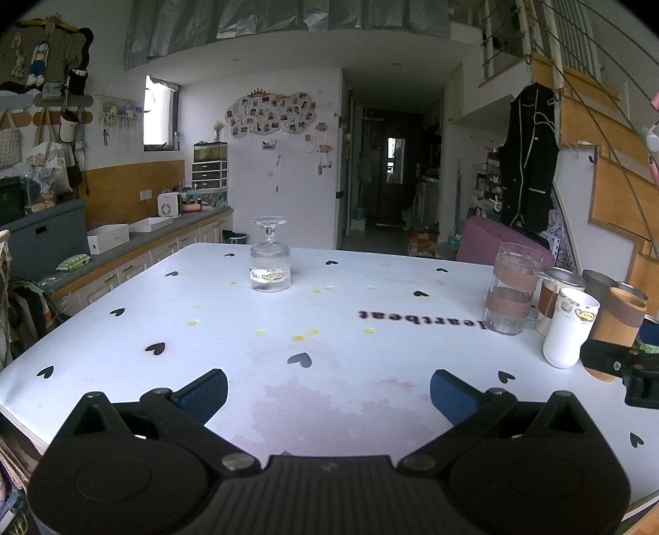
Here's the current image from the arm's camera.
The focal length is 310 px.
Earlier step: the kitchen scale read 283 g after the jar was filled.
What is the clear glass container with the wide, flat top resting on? The white table
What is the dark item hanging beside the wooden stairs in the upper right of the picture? It is a black garment or garment bag with a white cord on it.
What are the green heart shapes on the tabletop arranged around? The hearts are black or dark grey, not green.
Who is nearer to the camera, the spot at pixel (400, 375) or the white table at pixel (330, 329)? The spot at pixel (400, 375)
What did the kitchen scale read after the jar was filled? The kitchen scale read 283 g.
